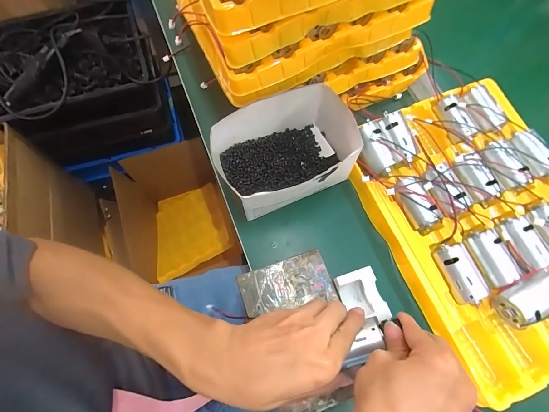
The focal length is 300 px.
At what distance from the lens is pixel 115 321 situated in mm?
246

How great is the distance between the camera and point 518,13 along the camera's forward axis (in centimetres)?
61.6

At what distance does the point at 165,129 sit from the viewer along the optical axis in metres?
0.84

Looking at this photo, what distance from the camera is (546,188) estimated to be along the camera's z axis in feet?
1.15

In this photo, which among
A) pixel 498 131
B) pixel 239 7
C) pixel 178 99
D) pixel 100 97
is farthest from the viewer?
pixel 178 99

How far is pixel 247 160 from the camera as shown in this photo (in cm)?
36.4

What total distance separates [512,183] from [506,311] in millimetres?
147

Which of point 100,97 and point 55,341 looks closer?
point 55,341

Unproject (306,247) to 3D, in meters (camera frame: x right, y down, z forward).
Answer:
(0.038, 0.050, 0.354)

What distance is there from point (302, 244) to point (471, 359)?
20.8cm

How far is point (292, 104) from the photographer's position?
0.35 meters

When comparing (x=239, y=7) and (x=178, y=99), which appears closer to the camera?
(x=239, y=7)

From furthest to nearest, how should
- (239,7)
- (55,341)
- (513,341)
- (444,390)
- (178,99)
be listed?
(178,99), (513,341), (55,341), (239,7), (444,390)

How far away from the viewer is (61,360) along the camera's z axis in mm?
278

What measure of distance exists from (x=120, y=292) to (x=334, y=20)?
32.1 cm

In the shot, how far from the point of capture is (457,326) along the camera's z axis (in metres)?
0.30

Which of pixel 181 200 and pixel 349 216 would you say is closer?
pixel 349 216

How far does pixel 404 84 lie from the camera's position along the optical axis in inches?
16.36

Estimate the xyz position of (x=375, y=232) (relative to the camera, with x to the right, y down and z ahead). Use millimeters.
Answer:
(123, 33, 360)

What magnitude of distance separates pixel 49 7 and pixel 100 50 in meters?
0.17

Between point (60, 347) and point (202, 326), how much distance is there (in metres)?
0.15

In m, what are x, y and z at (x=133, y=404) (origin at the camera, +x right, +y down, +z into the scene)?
(-0.157, 0.221, 0.331)

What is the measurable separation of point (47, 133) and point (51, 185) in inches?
6.24
